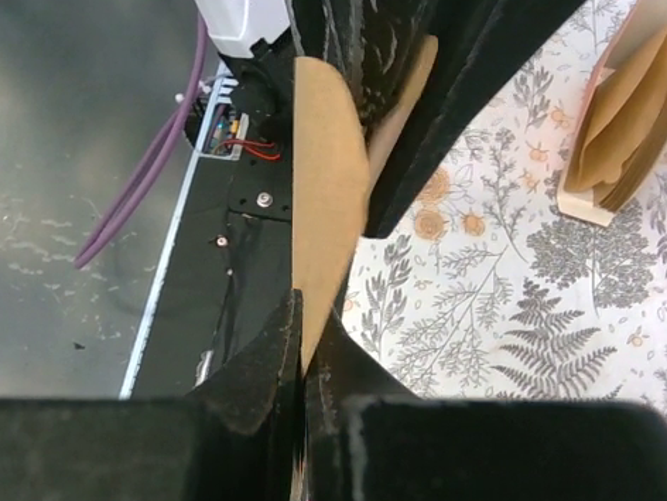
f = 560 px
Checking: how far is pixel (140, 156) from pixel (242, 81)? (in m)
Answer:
Around 0.168 meters, point to point.
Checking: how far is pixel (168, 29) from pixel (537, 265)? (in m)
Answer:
Around 0.441 meters, point to point.
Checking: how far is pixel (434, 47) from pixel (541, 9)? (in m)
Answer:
Around 0.019 meters, point to point.
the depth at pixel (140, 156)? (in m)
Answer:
Pixel (140, 156) sits about 0.531 meters away.
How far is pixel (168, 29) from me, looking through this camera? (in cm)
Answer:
It's 57.6 centimeters away.
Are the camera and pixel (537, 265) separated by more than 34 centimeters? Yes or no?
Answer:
yes
